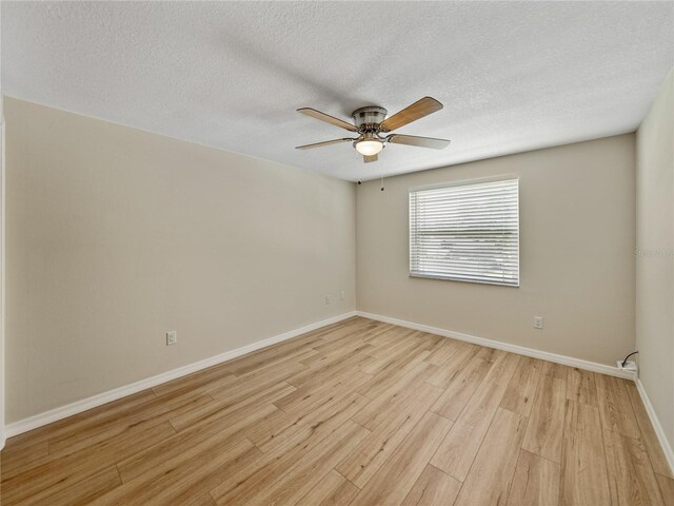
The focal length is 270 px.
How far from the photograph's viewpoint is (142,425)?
198 centimetres

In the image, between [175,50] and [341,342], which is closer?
[175,50]

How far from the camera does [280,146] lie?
2.83 m

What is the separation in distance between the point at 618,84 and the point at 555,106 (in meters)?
0.33

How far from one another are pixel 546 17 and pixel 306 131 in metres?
1.70

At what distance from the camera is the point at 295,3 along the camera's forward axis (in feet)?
3.71

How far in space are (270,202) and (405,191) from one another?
78.6 inches

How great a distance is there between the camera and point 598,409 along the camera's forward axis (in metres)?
2.09

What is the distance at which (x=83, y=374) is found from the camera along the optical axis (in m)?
2.15

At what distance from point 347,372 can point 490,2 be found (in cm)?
279

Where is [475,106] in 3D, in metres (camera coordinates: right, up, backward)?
(1.02, 1.07, -2.00)

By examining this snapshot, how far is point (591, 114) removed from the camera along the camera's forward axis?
2117 mm

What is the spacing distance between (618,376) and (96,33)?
14.9 ft

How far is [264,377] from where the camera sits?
2.64 meters

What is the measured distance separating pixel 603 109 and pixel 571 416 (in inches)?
90.4

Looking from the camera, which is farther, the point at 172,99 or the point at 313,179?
the point at 313,179

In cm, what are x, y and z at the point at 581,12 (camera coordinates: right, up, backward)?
(105, 103, -117)

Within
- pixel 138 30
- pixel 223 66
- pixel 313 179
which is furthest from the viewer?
pixel 313 179

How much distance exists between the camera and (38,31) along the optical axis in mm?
1271

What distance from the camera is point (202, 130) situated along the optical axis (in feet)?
7.97

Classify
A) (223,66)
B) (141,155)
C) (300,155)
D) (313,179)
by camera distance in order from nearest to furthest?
(223,66), (141,155), (300,155), (313,179)

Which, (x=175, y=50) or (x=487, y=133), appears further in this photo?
(x=487, y=133)

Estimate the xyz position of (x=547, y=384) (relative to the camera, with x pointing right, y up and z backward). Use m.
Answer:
(1.90, -1.19, -2.47)
